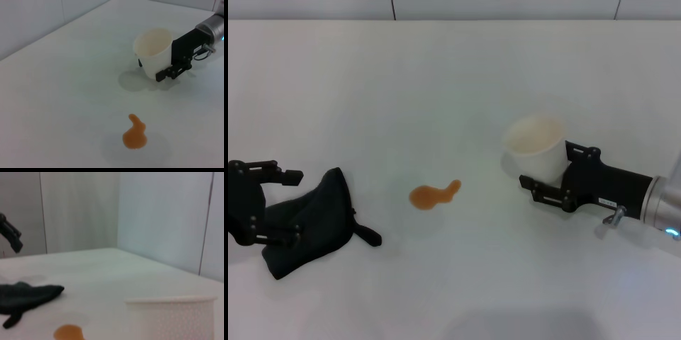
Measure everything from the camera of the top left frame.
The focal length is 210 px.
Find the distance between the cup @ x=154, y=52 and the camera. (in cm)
42
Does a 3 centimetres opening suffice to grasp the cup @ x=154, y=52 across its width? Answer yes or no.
no
